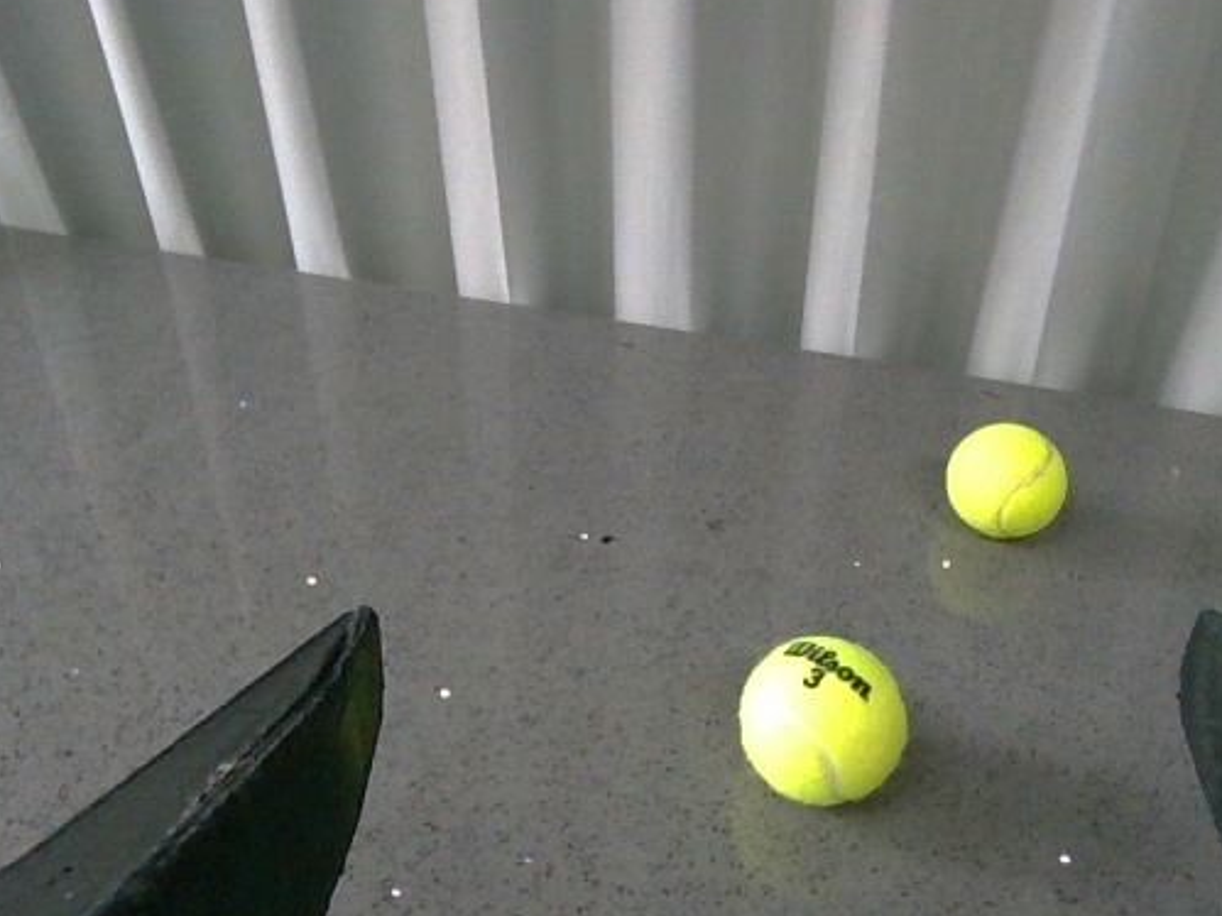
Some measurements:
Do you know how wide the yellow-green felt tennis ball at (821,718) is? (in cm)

It's about 6.7 cm across.

